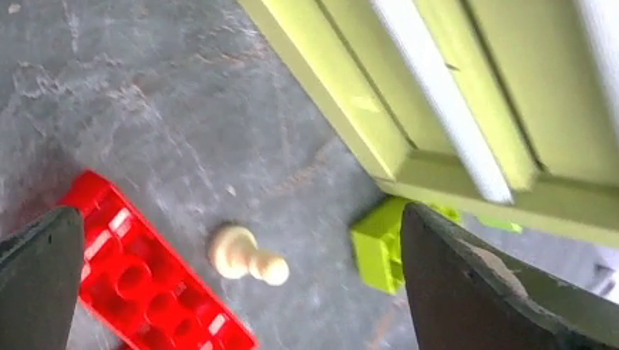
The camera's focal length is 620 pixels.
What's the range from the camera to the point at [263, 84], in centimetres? 25.1 centimetres
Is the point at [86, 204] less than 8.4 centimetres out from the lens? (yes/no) No
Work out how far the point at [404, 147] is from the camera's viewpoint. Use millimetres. 292 millimetres
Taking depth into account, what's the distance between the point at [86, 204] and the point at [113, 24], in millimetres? 62 millimetres
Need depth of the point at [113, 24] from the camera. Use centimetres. 19.7 centimetres
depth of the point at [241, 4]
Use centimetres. 23.3 centimetres
